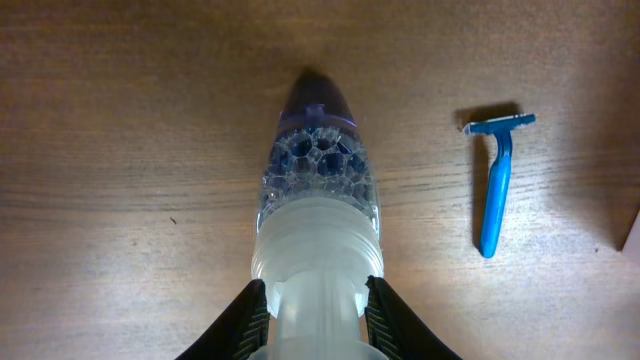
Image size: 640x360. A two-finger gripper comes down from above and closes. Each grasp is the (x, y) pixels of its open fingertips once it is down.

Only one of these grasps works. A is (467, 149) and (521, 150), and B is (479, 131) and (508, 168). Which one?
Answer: A

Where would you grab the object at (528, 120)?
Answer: [[465, 191], [512, 190]]

